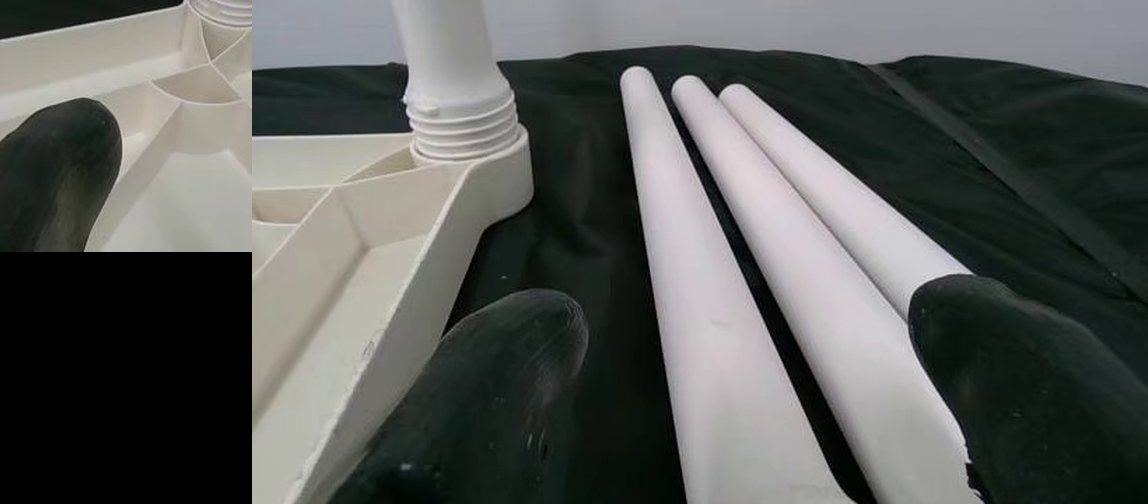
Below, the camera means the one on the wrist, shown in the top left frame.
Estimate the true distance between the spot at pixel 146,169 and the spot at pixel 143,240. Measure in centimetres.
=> 3.7 centimetres.
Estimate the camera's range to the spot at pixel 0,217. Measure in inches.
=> 2.6 inches.
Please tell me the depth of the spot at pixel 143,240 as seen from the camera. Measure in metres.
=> 0.258 metres.
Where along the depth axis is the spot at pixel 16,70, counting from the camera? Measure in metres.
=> 0.300 metres.
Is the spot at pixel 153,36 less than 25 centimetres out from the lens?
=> Nope.
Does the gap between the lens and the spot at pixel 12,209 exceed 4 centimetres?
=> Yep.
